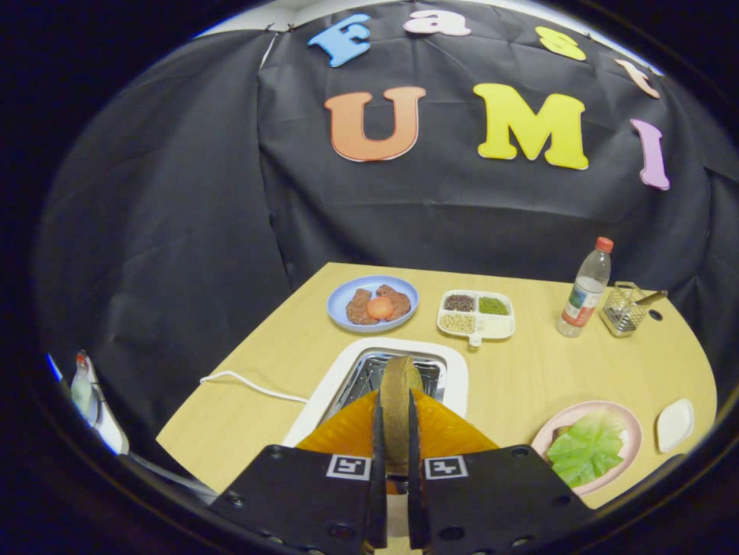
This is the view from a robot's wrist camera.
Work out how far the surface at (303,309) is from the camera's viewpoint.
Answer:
59.1 centimetres
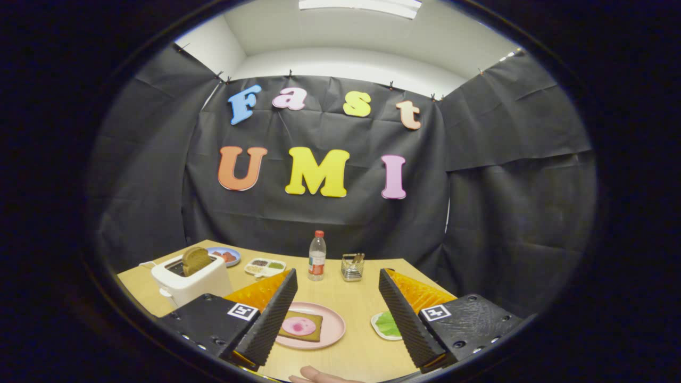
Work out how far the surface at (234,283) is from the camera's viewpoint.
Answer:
42.4 centimetres
